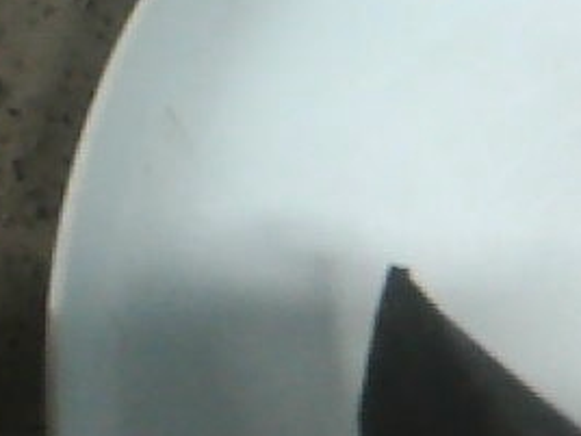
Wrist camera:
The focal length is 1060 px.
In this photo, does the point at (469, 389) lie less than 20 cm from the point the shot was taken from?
Yes.
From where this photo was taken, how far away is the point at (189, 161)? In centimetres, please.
13.9 cm.
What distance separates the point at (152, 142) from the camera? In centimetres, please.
13.3 cm.
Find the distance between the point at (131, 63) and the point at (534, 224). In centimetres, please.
6.8 cm.
